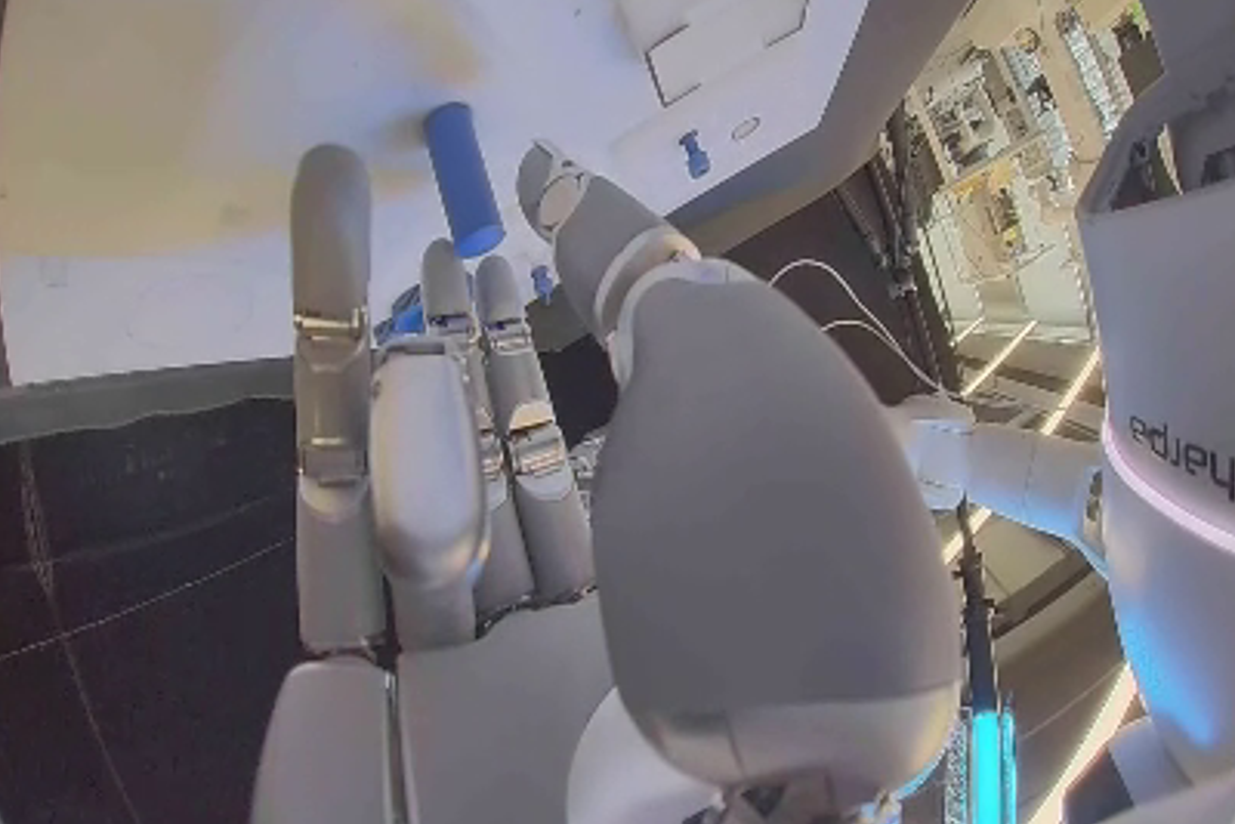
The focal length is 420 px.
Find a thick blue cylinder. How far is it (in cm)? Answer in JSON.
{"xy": [455, 152], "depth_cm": 12.2}
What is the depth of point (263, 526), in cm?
54.8
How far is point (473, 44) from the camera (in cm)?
11.2
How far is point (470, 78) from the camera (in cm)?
12.4
